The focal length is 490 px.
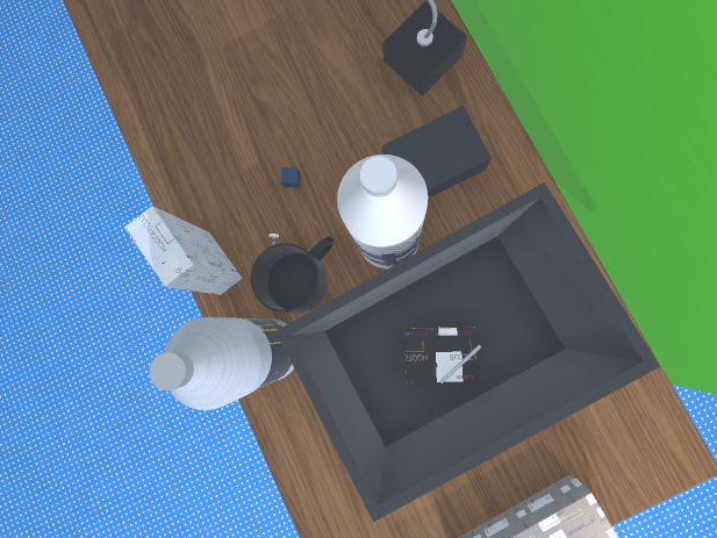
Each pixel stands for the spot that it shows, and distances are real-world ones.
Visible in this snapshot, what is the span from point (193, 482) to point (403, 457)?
4.167ft

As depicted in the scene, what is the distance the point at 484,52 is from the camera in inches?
44.57

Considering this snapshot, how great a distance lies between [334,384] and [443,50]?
18.42 inches

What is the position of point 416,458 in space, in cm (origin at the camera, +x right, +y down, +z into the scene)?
(6.3, 20.8, 54.1)

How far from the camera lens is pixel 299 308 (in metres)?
0.63

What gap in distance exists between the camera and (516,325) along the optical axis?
67.5 centimetres

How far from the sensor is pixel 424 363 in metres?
0.65

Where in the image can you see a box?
(181, 253)

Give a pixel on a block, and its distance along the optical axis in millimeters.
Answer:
(291, 177), 705 millimeters

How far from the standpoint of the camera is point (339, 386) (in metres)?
0.59

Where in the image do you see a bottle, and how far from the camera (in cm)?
(384,208), 43.0 cm

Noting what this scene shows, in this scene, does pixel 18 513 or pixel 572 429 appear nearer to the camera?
pixel 572 429

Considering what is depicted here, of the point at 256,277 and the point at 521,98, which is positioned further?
the point at 521,98

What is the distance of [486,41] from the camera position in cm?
109.1

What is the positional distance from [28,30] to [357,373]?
196.3cm

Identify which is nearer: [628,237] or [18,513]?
[628,237]

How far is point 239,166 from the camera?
73.8 cm

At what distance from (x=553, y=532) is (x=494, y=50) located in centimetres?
93.3

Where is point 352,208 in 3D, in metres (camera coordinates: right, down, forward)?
(-0.006, -0.055, 0.452)

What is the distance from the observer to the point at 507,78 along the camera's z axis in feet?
3.54
